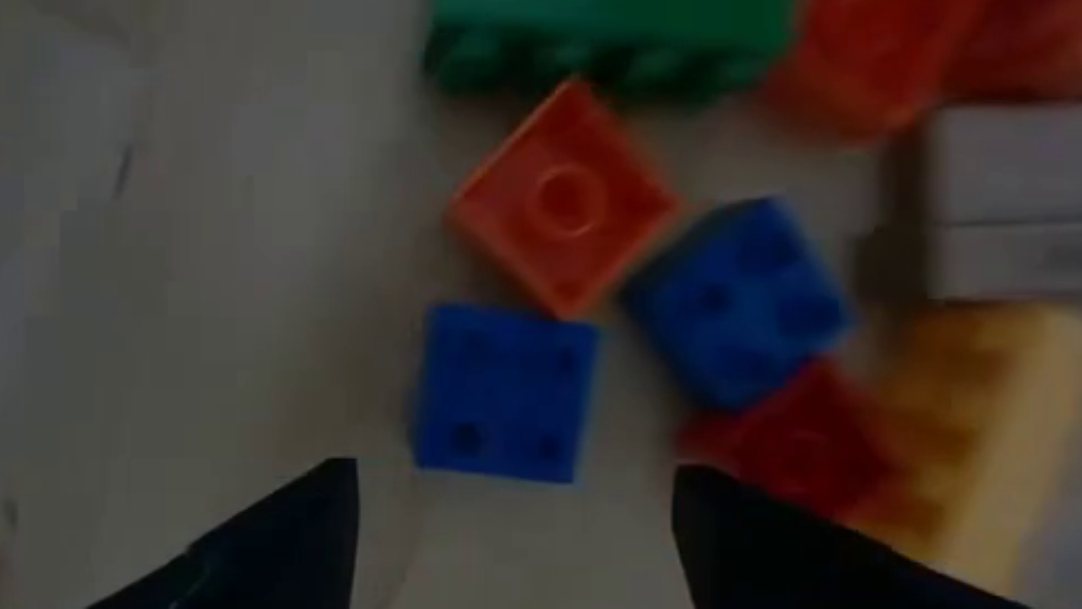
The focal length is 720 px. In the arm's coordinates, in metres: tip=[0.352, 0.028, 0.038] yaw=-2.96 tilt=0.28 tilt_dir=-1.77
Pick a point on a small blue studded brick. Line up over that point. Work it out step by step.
Small blue studded brick: pixel (510, 362)
Where the gripper would land: (494, 447)
Gap right in the image ≈ 0.002 m
Gap up in the image ≈ 0.017 m
Image right, in the arm's axes = (cos(yaw), sin(yaw)) = (cos(-2.96), sin(-2.96)) = (-0.984, -0.181)
Image up, in the arm's axes = (-sin(yaw), cos(yaw)) = (0.181, -0.984)
Move = gap right × image right + gap up × image up = 0.002 × (-0.984, -0.181) + 0.017 × (0.181, -0.984) = (0.001, -0.017) m
Goal = tip + move = (0.352, 0.028) + (0.001, -0.017) = (0.353, 0.011) m
Distance to move = √(0.001² + (-0.017)²) = 0.017 m
Lined up before the move (within 0.02 m)? 0.017 < 0.02, so yes
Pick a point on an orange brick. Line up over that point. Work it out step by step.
Orange brick: pixel (565, 204)
Where the gripper would land: (494, 447)
Gap right in the image ≈ 0.013 m
Gap up in the image ≈ 0.046 m
Image right, in the arm's axes = (cos(yaw), sin(yaw)) = (cos(-2.96), sin(-2.96)) = (-0.984, -0.181)
Image up, in the arm's axes = (-sin(yaw), cos(yaw)) = (0.181, -0.984)
Move = gap right × image right + gap up × image up = 0.013 × (-0.984, -0.181) + 0.046 × (0.181, -0.984) = (-0.004, -0.048) m
Goal = tip + move = (0.352, 0.028) + (-0.004, -0.048) = (0.348, -0.020) m
Distance to move = √((-0.004)² + (-0.048)²) = 0.048 m
Lined up before the move (within 0.02 m)? 0.048 ≥ 0.02, so no
